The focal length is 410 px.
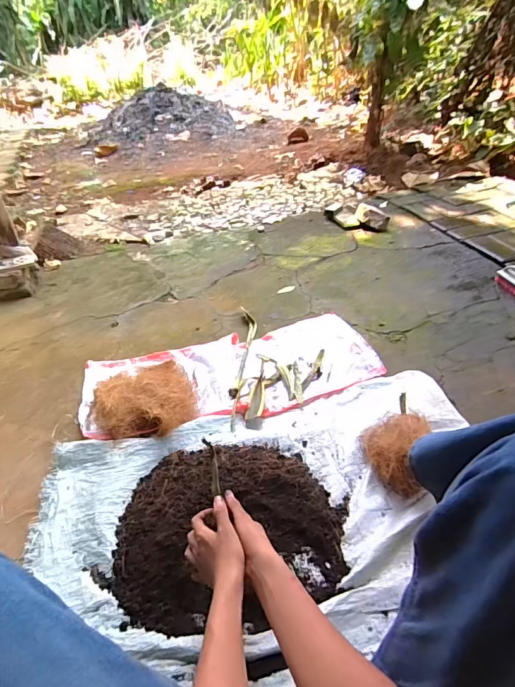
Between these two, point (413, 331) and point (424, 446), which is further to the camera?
point (413, 331)

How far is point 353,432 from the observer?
0.937 m

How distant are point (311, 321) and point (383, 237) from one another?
79.5 centimetres

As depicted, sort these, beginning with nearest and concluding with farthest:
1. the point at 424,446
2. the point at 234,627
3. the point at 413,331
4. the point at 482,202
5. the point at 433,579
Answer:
the point at 433,579 < the point at 234,627 < the point at 424,446 < the point at 413,331 < the point at 482,202

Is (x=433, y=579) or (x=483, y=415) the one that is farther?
(x=483, y=415)

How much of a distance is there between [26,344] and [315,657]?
1.219 metres

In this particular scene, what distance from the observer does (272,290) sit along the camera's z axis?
1.502 meters

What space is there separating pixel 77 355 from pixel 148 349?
8.33 inches

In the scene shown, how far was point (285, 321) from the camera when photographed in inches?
52.89

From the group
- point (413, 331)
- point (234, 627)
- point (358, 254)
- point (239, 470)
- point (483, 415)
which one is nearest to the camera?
point (234, 627)

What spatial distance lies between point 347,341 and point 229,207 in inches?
54.77

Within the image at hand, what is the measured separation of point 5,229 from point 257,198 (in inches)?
52.41

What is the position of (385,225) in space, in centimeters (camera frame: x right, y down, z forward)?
(57.3, -53.2, 190.2)

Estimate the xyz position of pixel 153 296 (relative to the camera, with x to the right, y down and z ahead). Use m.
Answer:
(-0.384, -0.174, 1.505)

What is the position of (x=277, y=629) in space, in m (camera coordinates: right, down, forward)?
(0.023, 0.329, 0.467)

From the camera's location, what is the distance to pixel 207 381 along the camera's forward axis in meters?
1.090

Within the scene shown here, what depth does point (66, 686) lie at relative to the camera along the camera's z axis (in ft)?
0.996

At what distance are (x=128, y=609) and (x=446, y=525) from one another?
1.772 ft

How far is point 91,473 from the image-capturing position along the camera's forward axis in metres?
0.850

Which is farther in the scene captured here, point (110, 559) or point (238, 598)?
point (110, 559)

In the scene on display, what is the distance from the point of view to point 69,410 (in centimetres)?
102.5

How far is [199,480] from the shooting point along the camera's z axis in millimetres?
819

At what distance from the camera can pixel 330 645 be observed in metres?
0.426
